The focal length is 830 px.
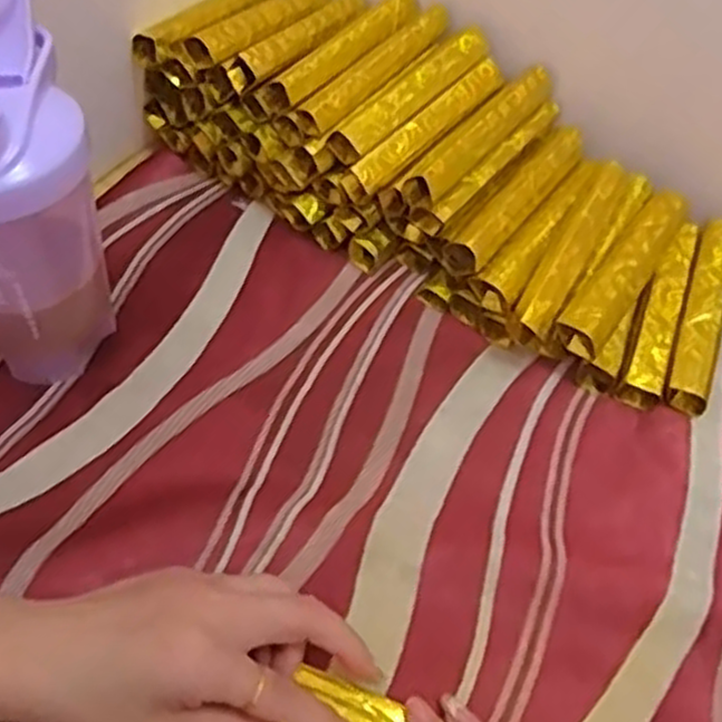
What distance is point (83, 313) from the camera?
1.562ft

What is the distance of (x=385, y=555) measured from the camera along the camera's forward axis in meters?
0.412

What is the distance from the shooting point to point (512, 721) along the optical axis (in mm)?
377

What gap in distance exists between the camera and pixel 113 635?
0.328m

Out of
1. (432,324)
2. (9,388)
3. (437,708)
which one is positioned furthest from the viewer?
(432,324)

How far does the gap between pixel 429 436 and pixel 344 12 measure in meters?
0.306

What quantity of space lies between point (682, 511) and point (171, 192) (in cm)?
37.0

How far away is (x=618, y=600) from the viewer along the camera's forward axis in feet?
1.335

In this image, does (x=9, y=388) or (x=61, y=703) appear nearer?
(x=61, y=703)

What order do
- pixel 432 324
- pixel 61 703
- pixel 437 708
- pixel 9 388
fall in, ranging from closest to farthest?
pixel 61 703, pixel 437 708, pixel 9 388, pixel 432 324

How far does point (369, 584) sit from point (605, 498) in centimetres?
13.3

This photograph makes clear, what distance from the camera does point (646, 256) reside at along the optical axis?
1.605 ft

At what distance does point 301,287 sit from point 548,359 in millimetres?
156

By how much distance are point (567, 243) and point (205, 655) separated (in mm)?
297

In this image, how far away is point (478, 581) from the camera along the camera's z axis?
16.15 inches

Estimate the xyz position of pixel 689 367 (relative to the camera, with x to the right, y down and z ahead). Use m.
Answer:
(0.182, 0.003, 0.473)

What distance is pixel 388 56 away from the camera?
0.518 meters

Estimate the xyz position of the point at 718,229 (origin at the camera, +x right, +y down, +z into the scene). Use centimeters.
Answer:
(22.0, -8.2, 52.1)

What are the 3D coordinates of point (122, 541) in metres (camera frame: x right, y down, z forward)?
(-0.116, 0.087, 0.403)

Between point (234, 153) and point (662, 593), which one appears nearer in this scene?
point (662, 593)

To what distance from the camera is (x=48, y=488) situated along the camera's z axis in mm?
423

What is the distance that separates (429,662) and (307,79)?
332 mm

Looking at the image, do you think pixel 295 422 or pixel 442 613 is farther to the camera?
pixel 295 422
